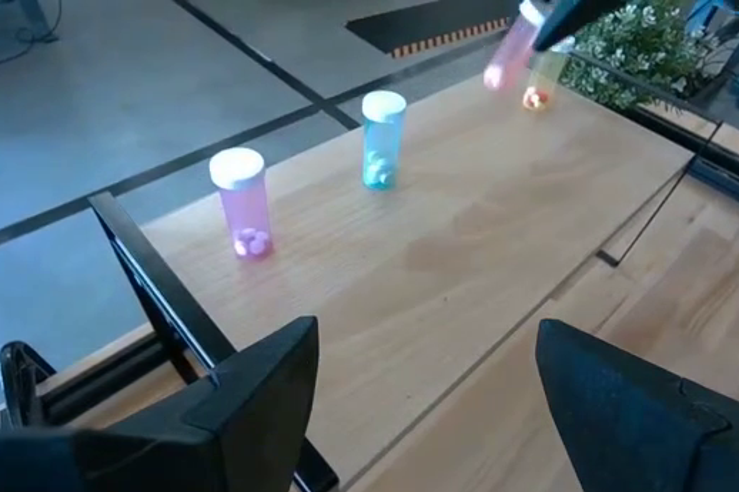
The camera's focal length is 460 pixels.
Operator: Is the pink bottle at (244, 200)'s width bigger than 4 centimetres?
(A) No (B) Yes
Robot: (A)
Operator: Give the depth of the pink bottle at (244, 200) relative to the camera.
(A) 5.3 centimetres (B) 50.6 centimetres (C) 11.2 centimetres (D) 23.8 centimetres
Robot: (D)
